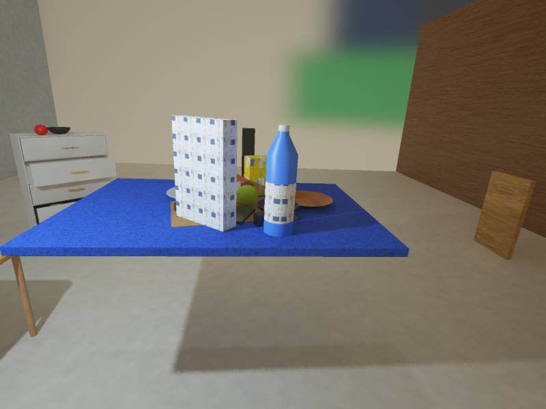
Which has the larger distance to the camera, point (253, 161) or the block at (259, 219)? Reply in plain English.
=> Point (253, 161) is further.
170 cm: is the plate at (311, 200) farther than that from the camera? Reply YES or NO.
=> NO
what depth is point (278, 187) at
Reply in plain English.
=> Its depth is about 83.6 cm.
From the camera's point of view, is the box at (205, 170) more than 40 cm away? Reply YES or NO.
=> YES
